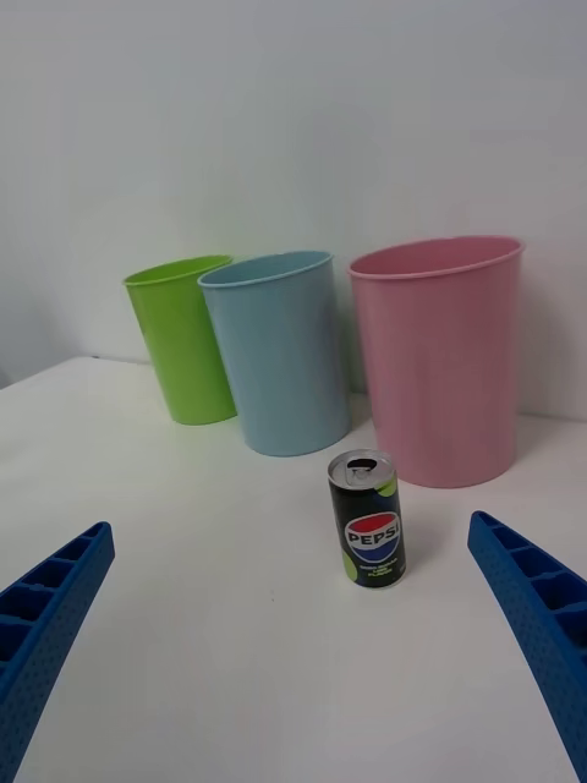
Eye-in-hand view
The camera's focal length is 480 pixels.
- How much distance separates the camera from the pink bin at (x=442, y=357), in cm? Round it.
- 43 cm
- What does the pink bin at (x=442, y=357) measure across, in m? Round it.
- 0.14 m
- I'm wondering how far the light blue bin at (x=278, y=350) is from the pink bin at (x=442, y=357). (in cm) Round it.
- 19 cm
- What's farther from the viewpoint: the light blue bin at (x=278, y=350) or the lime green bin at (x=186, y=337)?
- The lime green bin
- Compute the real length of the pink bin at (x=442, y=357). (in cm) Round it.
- 27 cm
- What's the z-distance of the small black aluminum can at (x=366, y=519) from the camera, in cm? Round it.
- 36 cm
